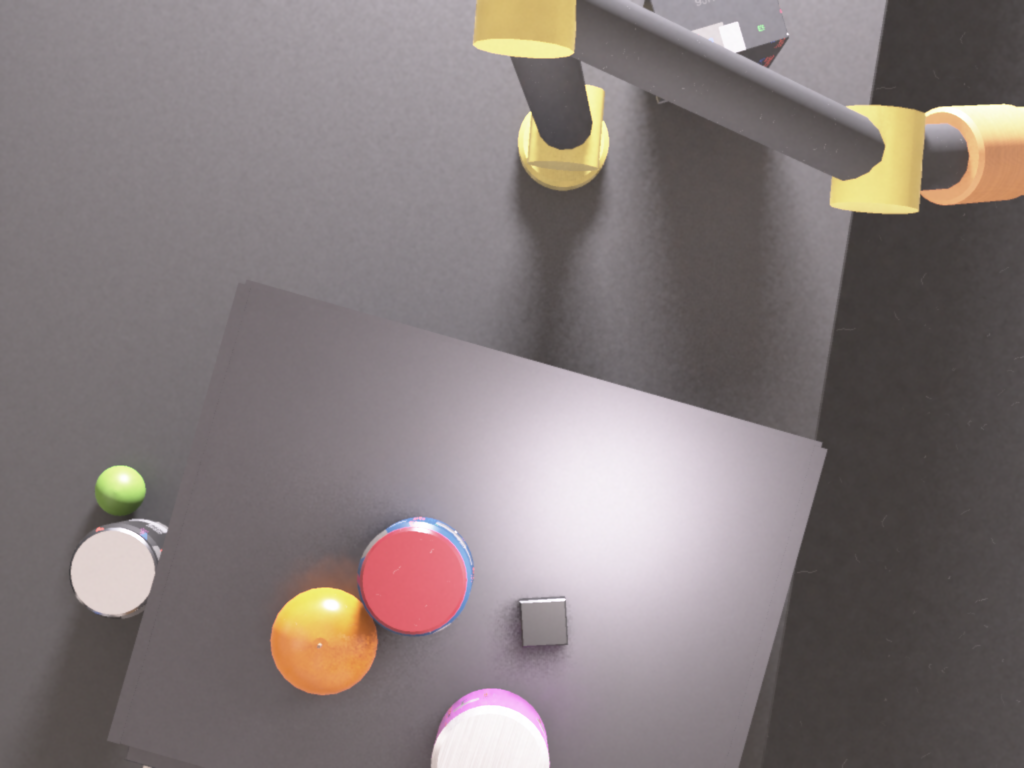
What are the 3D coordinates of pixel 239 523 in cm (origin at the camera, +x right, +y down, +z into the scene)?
(-18.4, 9.4, 156.6)

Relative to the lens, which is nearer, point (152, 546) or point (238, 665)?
point (238, 665)

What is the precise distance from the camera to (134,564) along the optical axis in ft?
6.114

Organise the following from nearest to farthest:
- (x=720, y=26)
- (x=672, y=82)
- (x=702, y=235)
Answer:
(x=672, y=82) < (x=720, y=26) < (x=702, y=235)

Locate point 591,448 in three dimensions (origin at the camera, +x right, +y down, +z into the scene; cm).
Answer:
(5.4, 4.3, 156.8)

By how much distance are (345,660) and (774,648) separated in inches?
23.91

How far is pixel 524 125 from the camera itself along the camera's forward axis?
1987mm

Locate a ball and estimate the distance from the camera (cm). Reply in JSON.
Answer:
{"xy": [120, 490], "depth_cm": 197.0}

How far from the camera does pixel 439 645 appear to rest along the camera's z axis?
1564 millimetres

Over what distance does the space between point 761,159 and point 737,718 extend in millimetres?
624

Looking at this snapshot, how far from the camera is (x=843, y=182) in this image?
5.002ft

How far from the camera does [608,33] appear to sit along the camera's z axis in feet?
4.478

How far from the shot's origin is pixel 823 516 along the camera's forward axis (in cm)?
264.8

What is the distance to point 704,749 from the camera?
1.562m

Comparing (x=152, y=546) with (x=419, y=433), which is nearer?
(x=419, y=433)

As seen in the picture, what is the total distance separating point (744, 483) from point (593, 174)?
1.624 ft

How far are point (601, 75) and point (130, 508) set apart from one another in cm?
55.1

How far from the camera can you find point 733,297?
2.016 meters
